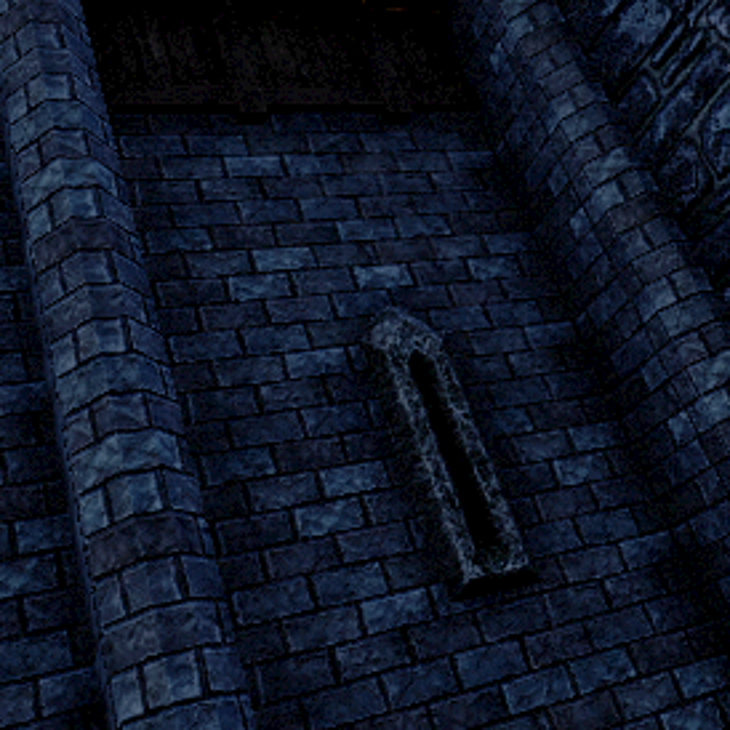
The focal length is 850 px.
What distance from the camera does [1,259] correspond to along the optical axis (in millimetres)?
4693

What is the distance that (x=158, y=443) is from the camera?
11.6ft

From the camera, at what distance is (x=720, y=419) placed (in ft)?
15.9

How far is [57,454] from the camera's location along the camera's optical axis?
4225mm

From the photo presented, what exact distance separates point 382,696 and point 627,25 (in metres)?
4.37

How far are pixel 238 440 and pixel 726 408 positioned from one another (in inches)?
107

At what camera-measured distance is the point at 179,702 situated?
3042 mm

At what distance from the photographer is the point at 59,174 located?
409cm

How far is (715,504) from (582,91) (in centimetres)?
279

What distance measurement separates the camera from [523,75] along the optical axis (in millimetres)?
6115

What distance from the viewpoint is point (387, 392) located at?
500cm

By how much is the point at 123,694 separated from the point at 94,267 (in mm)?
1883

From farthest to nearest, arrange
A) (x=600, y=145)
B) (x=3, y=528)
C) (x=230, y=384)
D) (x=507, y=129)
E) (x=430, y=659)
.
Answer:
(x=507, y=129)
(x=600, y=145)
(x=230, y=384)
(x=430, y=659)
(x=3, y=528)

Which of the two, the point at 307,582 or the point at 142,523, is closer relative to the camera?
the point at 142,523

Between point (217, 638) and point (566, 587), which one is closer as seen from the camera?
point (217, 638)

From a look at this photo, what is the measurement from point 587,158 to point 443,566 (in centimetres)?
281

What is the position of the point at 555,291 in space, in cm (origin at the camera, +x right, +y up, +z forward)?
(128, 48, 593)

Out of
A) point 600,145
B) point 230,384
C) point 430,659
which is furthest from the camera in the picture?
point 600,145

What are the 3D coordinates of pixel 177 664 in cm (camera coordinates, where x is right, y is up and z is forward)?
(-71, -113, 311)

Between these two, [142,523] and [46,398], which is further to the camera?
[46,398]

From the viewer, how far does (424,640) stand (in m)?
4.34

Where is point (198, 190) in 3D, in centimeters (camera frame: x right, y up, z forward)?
(-106, 108, 539)

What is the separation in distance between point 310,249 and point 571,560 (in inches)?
96.8
